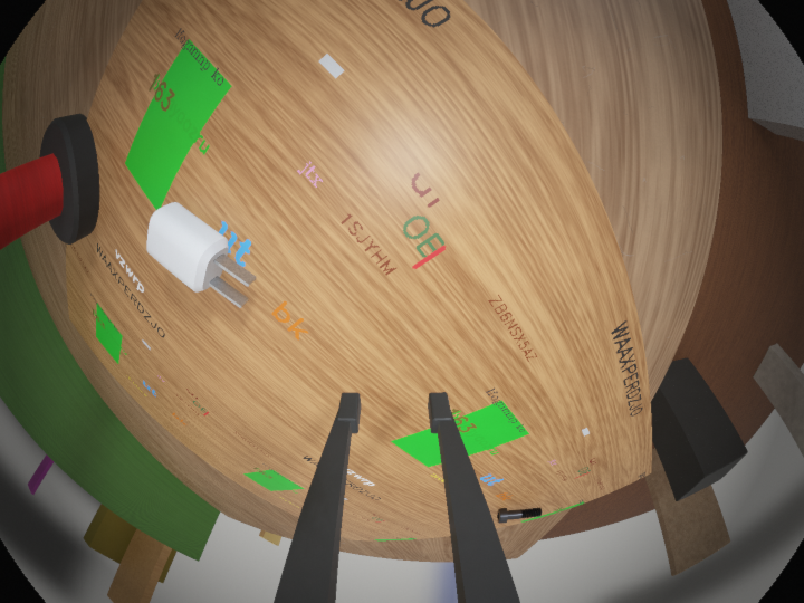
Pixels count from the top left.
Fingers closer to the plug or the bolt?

The plug — that one's closer.

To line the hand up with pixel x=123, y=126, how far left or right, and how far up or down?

13.9 cm left and 13.2 cm up to line up with pixel x=123, y=126.

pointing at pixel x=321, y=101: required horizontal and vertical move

2.3 cm left and 11.1 cm up in the gripper's own frame.

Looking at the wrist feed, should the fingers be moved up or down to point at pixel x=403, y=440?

I'd say down.

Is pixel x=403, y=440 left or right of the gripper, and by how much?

About 0.5 cm right.

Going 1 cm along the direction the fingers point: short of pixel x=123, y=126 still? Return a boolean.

true

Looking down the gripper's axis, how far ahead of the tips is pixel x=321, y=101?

1.5 cm along the approach axis.

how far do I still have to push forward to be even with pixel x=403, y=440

2.4 cm ahead.

